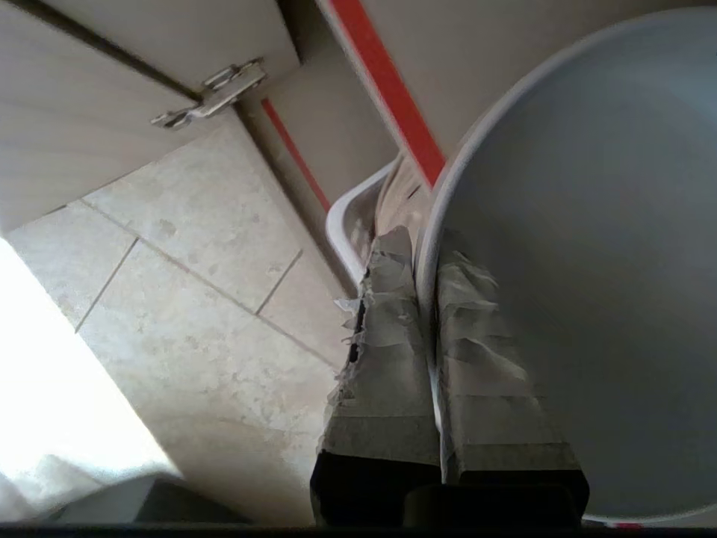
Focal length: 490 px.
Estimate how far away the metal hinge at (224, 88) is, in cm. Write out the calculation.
True size: about 11.1 cm
Opposite edges: (162, 127), (261, 65)
Apparent size = sqrt((261 - 162)^2 + (127 - 65)^2) = 117 px
Distance = focal length * true size / apparent size = 490 * 11.1 / 117 = 46.5 cm
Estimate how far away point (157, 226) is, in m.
0.639
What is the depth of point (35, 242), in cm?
63.2
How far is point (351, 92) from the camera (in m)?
0.552
